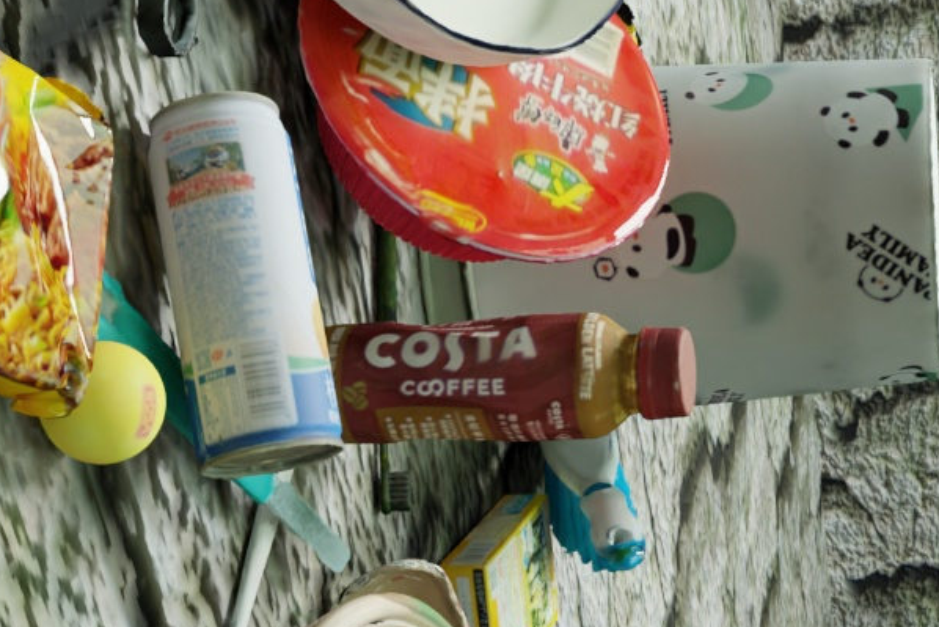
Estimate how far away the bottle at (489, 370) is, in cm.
65.5
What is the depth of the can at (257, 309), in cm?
53.0
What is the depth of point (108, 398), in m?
0.451
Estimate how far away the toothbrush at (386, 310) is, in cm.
74.4
